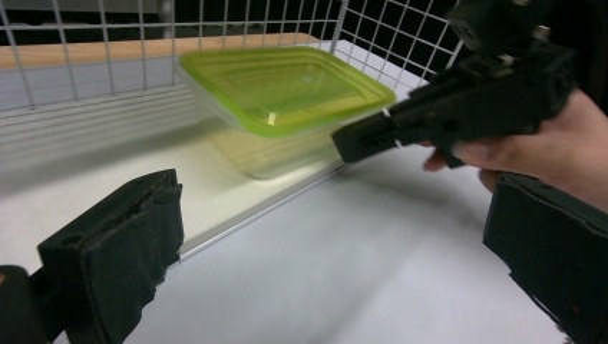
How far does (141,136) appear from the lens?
8.62 inches

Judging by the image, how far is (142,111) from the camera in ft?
0.798

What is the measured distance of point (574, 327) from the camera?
66mm

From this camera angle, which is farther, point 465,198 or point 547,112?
point 465,198

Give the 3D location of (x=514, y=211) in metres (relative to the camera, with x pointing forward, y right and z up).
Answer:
(0.081, 0.055, -0.010)

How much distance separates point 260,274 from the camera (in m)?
0.176

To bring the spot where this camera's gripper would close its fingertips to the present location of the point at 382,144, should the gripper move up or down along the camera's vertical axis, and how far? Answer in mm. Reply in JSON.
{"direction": "up", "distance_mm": 21}

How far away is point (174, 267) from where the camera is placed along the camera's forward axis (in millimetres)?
167

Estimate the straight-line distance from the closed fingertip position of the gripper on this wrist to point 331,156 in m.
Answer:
0.151

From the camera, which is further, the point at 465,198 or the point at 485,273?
the point at 465,198

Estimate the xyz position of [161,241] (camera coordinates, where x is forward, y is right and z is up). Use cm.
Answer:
(7.8, -3.6, -1.7)

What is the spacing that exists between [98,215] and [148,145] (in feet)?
0.545

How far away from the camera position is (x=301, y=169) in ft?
0.774

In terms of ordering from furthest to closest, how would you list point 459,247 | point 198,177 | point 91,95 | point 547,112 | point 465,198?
1. point 465,198
2. point 91,95
3. point 459,247
4. point 198,177
5. point 547,112

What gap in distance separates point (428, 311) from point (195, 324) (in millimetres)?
131

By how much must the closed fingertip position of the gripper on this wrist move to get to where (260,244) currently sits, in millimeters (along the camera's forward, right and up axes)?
(80, -37, -42)

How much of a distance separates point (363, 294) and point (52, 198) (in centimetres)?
17.9

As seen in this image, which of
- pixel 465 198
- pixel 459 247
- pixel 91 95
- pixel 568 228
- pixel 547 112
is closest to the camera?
pixel 568 228

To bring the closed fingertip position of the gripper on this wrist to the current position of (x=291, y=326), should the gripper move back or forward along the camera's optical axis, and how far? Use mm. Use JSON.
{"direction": "forward", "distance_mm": 47}

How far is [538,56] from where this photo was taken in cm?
16.3

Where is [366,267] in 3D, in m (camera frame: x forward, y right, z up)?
(0.198, 0.040, -0.061)

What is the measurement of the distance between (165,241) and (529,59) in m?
0.191

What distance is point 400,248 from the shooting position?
218 millimetres

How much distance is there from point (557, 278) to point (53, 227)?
0.650ft

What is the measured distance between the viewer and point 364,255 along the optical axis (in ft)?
0.674

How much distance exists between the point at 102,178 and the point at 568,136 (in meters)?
0.275

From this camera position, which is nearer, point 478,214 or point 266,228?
point 266,228
